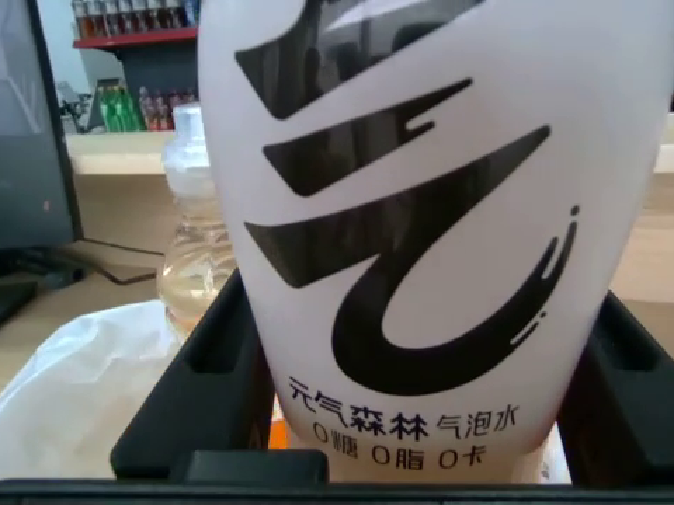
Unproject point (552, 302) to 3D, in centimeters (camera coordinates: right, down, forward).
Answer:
(3.0, 0.7, 6.2)

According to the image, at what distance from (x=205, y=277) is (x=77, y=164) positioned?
34.9 cm

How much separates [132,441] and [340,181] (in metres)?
0.049

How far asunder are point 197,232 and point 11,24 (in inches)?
14.85

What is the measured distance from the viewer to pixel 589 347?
0.081 m

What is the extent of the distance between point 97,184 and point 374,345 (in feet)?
1.911

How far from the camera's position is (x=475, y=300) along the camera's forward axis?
0.197 feet

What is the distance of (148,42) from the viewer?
6.165ft

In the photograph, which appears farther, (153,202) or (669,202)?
(153,202)

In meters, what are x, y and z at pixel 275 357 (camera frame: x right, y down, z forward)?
(-0.010, 0.018, 0.080)

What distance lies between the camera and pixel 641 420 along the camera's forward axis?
0.066 m

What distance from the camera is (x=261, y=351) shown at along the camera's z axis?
0.296 ft

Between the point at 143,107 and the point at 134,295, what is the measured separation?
1.655m

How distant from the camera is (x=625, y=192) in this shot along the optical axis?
56mm

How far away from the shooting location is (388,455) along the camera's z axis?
0.077 meters

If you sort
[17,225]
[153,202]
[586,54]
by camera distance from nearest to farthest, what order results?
[586,54]
[17,225]
[153,202]

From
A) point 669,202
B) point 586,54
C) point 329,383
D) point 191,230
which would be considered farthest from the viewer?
point 669,202

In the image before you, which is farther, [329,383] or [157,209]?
[157,209]

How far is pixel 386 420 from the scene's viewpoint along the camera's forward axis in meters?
0.073

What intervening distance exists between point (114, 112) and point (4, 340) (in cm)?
157.8

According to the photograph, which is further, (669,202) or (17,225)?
(17,225)

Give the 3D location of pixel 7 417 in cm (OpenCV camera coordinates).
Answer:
(-13.9, 7.0, 20.6)

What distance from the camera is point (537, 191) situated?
0.173 feet
